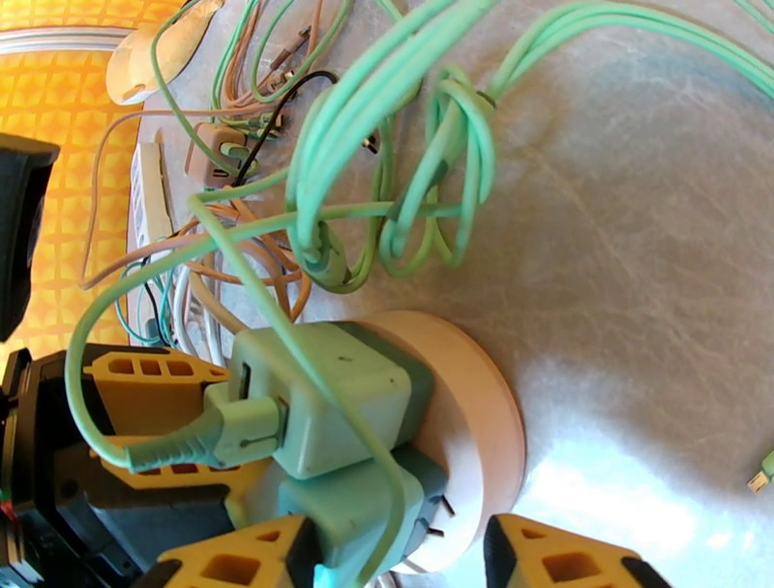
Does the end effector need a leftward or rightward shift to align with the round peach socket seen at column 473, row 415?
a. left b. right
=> b
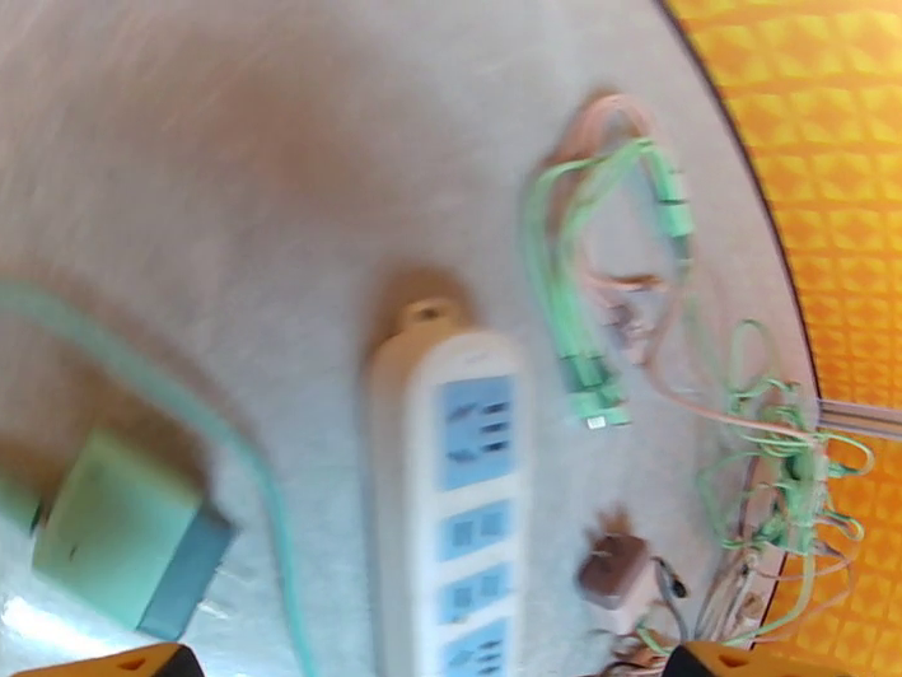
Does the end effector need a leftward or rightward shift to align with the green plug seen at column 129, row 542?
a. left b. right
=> a
